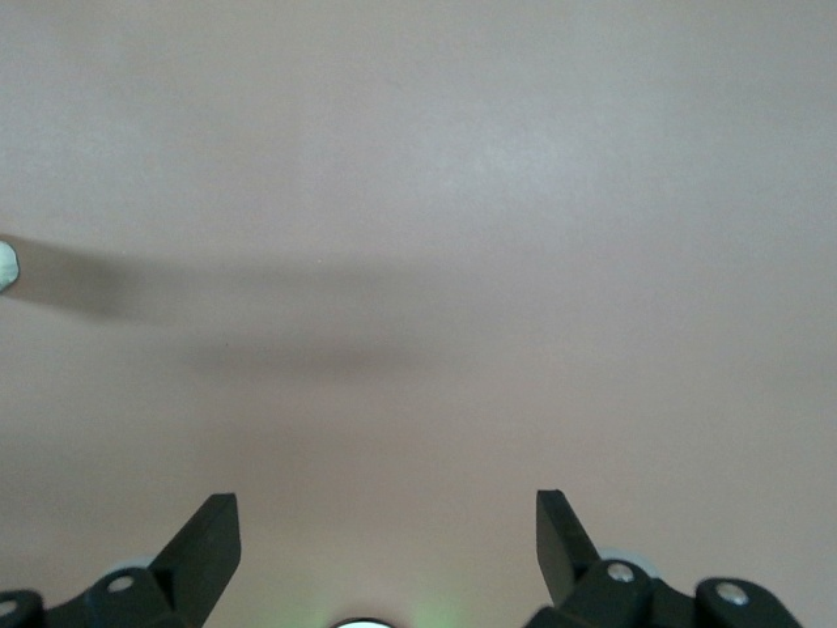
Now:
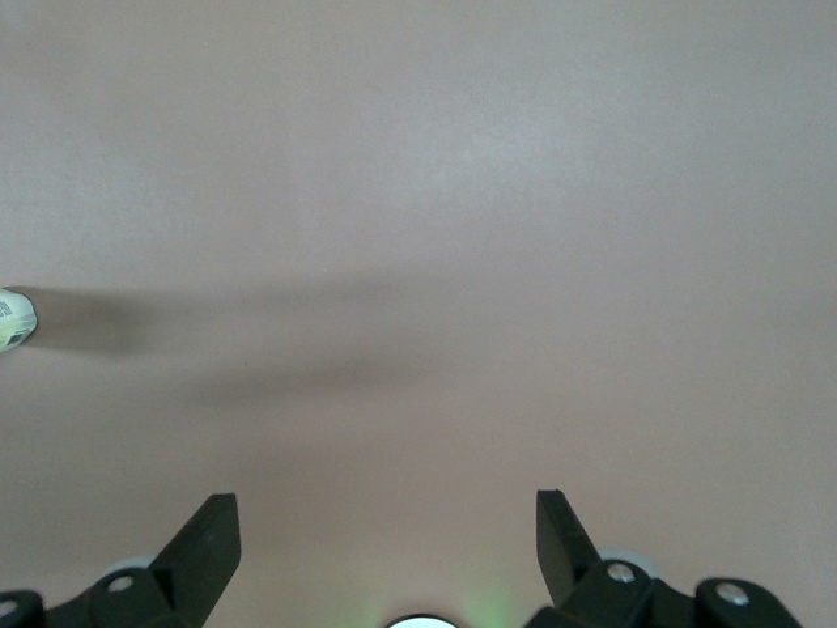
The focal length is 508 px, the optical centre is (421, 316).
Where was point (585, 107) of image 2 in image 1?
[603, 134]
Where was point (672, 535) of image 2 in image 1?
hidden
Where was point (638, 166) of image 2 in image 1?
[648, 200]
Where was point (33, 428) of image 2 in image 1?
[0, 380]
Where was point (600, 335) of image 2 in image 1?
[587, 363]
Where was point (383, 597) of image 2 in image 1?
[335, 595]
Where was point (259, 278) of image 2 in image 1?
[252, 259]
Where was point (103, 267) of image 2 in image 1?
[95, 226]
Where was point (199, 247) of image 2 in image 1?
[195, 220]
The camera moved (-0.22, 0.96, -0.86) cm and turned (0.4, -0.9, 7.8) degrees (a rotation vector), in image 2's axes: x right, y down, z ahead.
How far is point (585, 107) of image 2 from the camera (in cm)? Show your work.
In image 1: (603, 134)
Lens distortion: small
Corrected for the turn = (603, 134) rotated by (-0.4, 0.9, -7.8) degrees = (585, 113)
Disparity in y = 113 − 107 = 6 px, too small to triangulate
Estimated depth ≈ 56.7 cm
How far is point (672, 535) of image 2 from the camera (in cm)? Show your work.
In image 1: hidden, so can't triangulate
Estimated depth ≈ 68.3 cm
